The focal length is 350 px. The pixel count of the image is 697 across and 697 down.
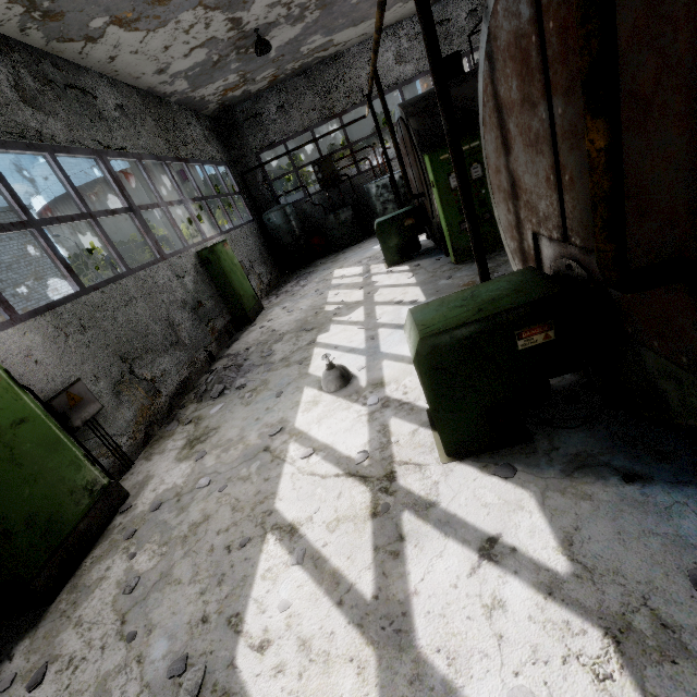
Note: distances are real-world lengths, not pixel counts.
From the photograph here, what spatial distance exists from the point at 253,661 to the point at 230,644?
273 millimetres

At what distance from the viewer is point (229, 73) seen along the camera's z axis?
1129 cm

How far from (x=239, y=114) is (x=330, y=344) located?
1316 centimetres

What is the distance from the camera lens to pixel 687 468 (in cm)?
248

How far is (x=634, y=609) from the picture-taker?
1.95 metres

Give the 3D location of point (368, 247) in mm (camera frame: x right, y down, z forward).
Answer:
(817, -4083, 14125)

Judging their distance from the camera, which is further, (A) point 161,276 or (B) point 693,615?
(A) point 161,276

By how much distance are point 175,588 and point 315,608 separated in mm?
1529

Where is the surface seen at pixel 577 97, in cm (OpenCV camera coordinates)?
(140, -153, 212)

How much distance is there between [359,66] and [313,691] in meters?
17.7

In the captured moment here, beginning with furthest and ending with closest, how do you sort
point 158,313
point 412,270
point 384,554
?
point 412,270, point 158,313, point 384,554

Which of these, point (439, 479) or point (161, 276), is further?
point (161, 276)

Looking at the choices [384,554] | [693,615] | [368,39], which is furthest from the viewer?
[368,39]

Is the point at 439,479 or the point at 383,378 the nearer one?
the point at 439,479

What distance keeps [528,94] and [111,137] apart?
9014mm

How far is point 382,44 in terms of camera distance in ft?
44.3

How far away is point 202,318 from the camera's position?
9.00 metres

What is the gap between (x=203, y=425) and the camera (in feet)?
19.6

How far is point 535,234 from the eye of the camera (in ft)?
11.1

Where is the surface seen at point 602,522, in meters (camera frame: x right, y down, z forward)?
(1.74, 1.19, 2.39)

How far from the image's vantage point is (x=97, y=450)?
5.21 metres

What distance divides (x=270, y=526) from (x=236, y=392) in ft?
11.6

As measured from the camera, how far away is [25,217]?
5383 mm
